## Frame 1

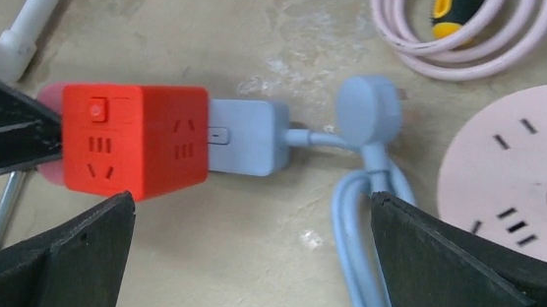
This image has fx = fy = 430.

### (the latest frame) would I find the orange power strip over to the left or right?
left

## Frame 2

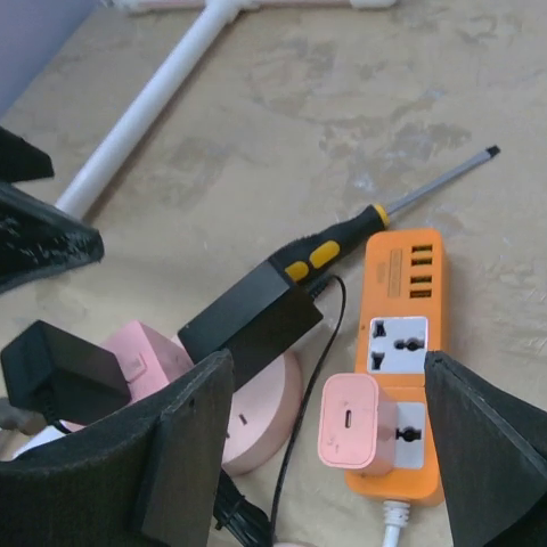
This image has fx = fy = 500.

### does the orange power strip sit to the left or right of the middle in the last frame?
right

